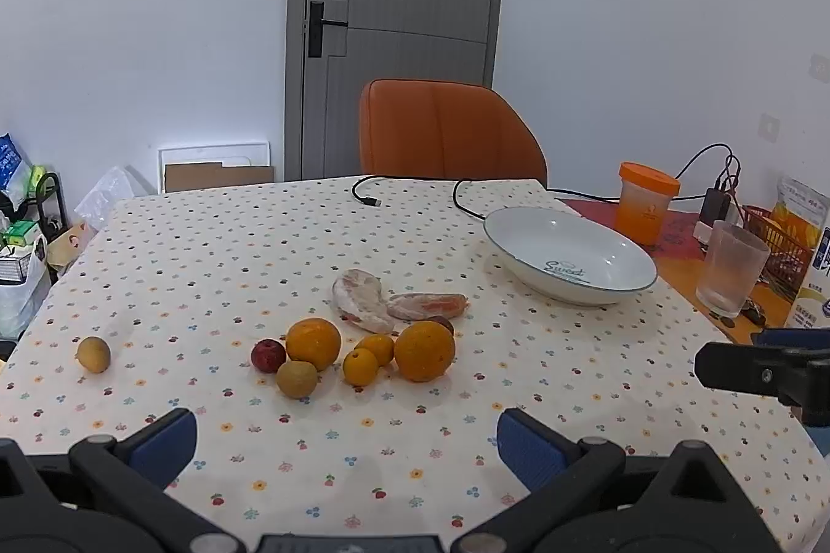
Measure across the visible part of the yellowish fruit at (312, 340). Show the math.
Real span: about 3.9 cm
Endpoints: (288, 330), (338, 352)
Span in pixels = sqrt((338 - 288)^2 + (352 - 330)^2) = 55 px
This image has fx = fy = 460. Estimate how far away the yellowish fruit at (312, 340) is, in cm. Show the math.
Depth = focal length * real span / span in pixels = 460 * 3.9 / 55 = 32.6 cm
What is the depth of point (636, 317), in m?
0.422
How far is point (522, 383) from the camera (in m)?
0.327
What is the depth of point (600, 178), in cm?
126.9
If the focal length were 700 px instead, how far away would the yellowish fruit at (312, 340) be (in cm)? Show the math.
Depth = focal length * real span / span in pixels = 700 * 3.9 / 55 = 49.6 cm
